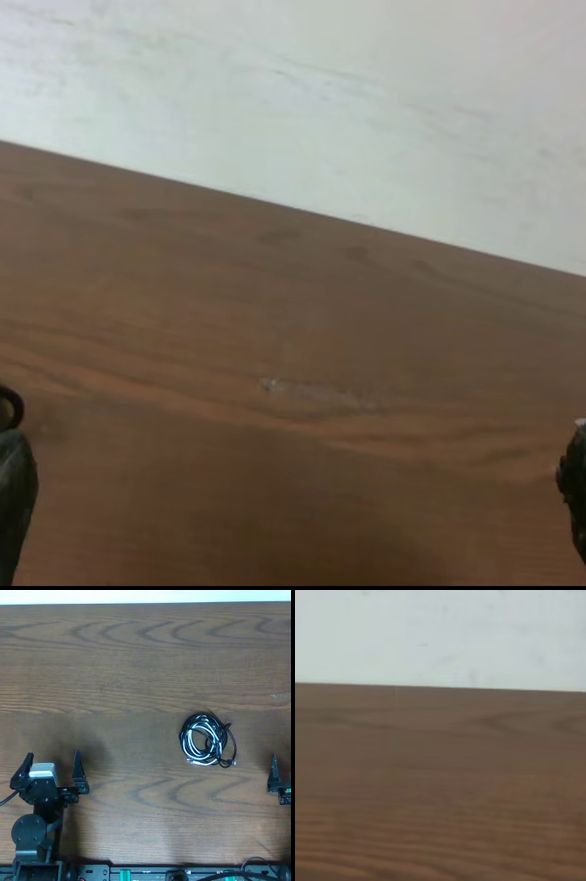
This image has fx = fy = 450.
**Question:** How far away does the spot at pixel 360,796 sit from the point where this was shot?
**Answer:** Roughly 16.2 inches

**Question:** How far away does the spot at pixel 585,619 sit from the point where this was shot?
**Answer:** Roughly 21.8 inches

**Question:** quick check: the spot at pixel 340,880 or the spot at pixel 383,645 closer to cam?
**Answer:** The spot at pixel 340,880

**Question:** Give me the direct distance from the white wall located at 508,594 to the spot at pixel 340,880.
**Answer:** Roughly 15.6 inches

**Question:** is the white wall located at 508,594 more distant from the lens than the spot at pixel 434,862
**Answer:** Yep

**Question:** The spot at pixel 459,734 or the spot at pixel 321,880, which one's closer?
**Answer:** The spot at pixel 321,880

